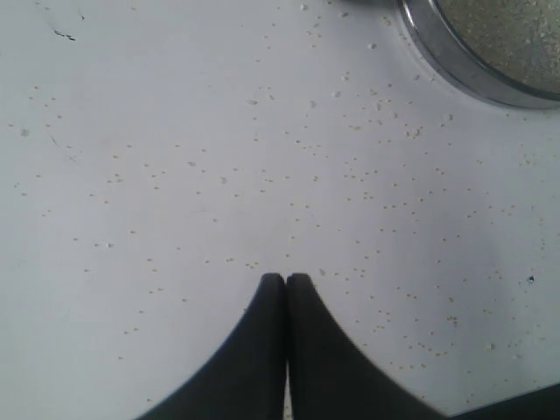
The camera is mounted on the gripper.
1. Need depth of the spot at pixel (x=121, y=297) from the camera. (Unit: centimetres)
About 27.4 cm
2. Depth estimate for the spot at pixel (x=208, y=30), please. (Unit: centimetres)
About 29.8 cm
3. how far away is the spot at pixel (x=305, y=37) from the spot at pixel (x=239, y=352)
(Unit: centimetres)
About 26.8 cm
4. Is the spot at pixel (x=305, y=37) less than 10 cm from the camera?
No
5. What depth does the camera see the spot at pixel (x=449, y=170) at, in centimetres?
About 31.2 cm
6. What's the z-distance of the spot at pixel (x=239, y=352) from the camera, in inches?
About 3.1 in
